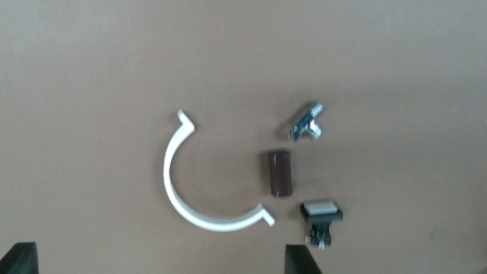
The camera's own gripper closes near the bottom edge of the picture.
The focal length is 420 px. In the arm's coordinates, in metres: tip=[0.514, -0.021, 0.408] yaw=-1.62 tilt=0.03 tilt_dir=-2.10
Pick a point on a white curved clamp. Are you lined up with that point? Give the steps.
White curved clamp: at (209, 223)
Where the gripper would land: (172, 124)
Error right in the picture ≈ 0.049 m
Error up in the picture ≈ -0.136 m
Picture right, in the arm's axes = (cos(yaw), sin(yaw)) = (cos(-1.62), sin(-1.62)) = (-0.049, -0.999)
Picture up, in the arm's axes = (-sin(yaw), cos(yaw)) = (0.999, -0.049)
Move = error right × picture right + error up × picture up = 0.049 × (-0.049, -0.999) + (-0.136) × (0.999, -0.049) = (-0.138, -0.042) m
Target = tip + move = (0.514, -0.021) + (-0.138, -0.042) = (0.376, -0.063) m
Length of the move = √((-0.138)² + (-0.042)²) = 0.144 m
Lined up (within 0.02 m)? 0.144 ≥ 0.02, so no
